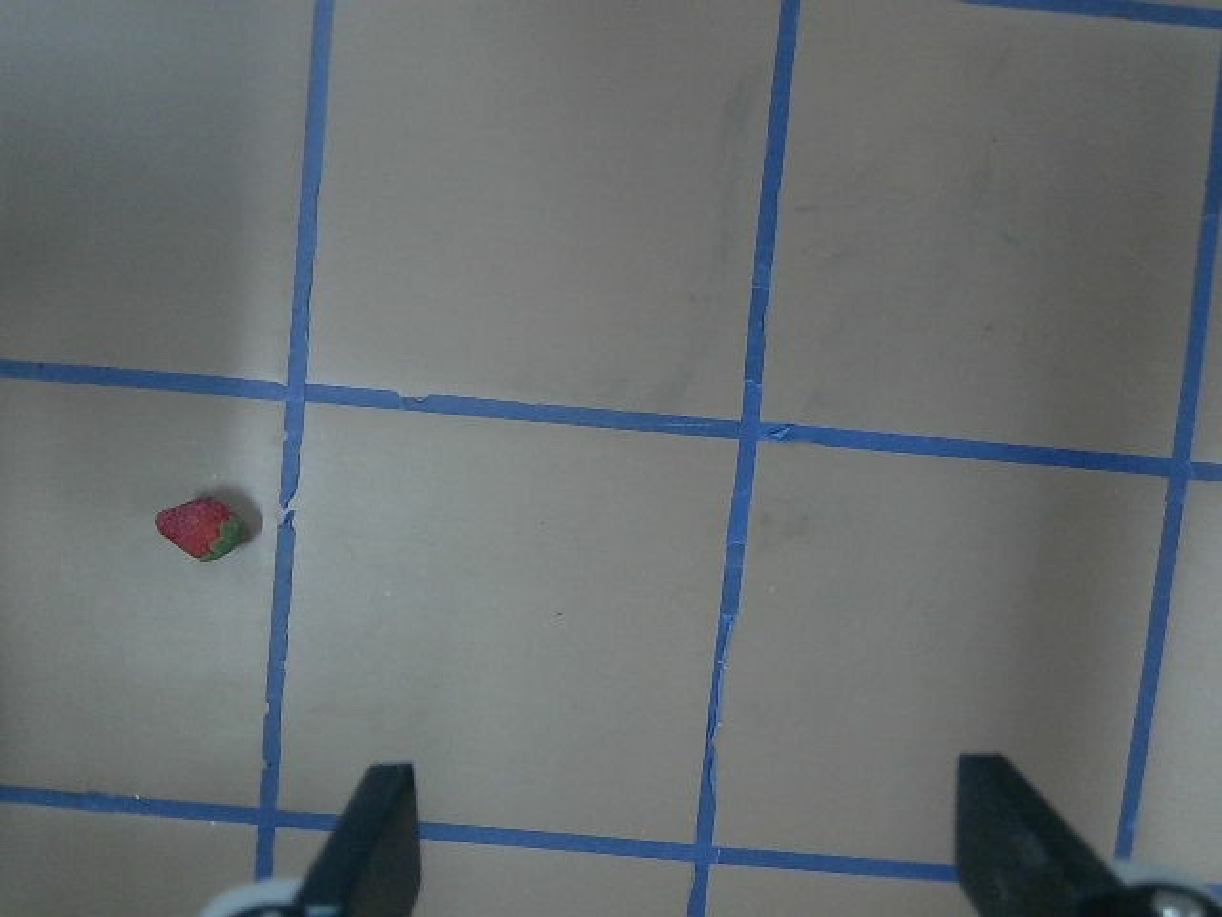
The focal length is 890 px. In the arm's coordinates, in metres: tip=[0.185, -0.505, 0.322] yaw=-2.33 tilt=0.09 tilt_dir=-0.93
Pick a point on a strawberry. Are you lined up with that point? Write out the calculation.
Strawberry: pixel (201, 526)
Where the gripper would land: (634, 561)
Error right in the picture ≈ -0.220 m
Error up in the picture ≈ 0.026 m
Picture right, in the arm's axes = (cos(yaw), sin(yaw)) = (cos(-2.33), sin(-2.33)) = (-0.688, -0.725)
Picture up, in the arm's axes = (-sin(yaw), cos(yaw)) = (0.725, -0.688)
Move = error right × picture right + error up × picture up = -0.220 × (-0.688, -0.725) + 0.026 × (0.725, -0.688) = (0.170, 0.142) m
Target = tip + move = (0.185, -0.505) + (0.170, 0.142) = (0.355, -0.363) m
Distance to move = √(0.170² + 0.142²) = 0.222 m
Lined up (within 0.02 m)? 0.222 ≥ 0.02, so no
